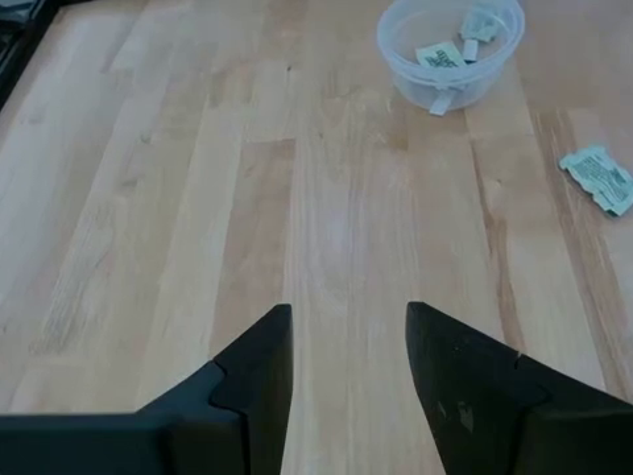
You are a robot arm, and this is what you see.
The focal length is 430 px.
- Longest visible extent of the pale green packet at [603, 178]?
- Roughly 51 millimetres
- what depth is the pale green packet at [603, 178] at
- Roughly 286 millimetres
